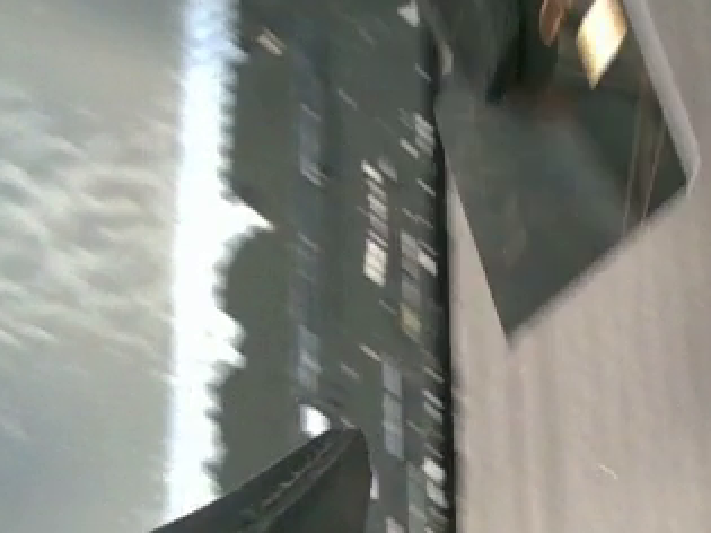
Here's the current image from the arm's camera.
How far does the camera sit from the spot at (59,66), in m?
Close to 0.553 meters.
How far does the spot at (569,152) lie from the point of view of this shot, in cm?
That's 15.7 centimeters.
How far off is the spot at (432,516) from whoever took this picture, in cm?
36.1 centimeters or so.
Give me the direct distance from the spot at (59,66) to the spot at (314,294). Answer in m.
It comes to 0.218 meters.
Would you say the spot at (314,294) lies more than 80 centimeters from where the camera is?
No
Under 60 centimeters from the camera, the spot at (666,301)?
Yes
